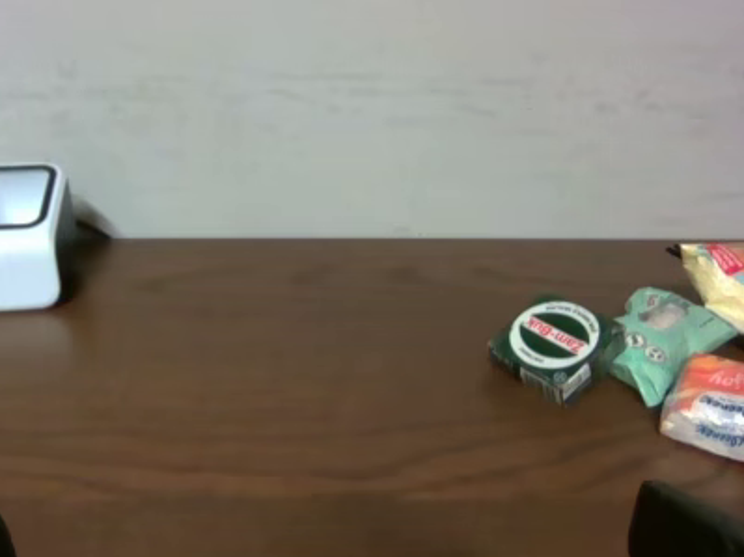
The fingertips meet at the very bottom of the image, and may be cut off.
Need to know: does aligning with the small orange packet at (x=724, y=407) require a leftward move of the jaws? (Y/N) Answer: N
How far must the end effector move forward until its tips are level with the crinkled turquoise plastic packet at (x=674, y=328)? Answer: 30.6 centimeters
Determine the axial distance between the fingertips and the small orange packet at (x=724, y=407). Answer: 22.3 centimeters
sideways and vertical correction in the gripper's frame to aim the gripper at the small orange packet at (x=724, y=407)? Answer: right: 23.7 centimeters, down: 10.9 centimeters
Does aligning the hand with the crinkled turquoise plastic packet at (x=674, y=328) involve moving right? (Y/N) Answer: Y
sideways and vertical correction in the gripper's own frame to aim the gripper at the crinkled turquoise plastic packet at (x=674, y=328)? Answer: right: 25.0 centimeters, down: 9.7 centimeters
